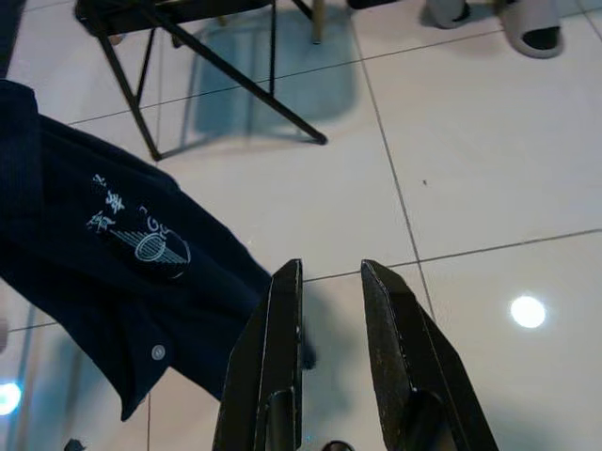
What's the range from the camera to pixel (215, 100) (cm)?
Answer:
100.6 cm
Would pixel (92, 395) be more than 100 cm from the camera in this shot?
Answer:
no
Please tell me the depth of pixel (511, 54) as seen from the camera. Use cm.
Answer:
90.0 cm
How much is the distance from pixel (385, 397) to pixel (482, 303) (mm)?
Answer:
731 mm
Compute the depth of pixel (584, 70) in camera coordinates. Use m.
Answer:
0.855 m
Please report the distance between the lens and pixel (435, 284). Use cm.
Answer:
75.3 cm
